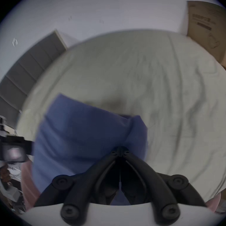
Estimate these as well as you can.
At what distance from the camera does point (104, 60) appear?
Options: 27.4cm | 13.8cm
27.4cm

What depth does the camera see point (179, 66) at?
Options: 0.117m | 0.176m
0.176m

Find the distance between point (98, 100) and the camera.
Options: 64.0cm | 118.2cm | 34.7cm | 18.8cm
18.8cm

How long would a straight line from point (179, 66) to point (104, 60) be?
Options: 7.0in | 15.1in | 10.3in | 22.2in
10.3in

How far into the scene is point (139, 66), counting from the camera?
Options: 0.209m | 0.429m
0.209m

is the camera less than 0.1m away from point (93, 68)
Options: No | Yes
No

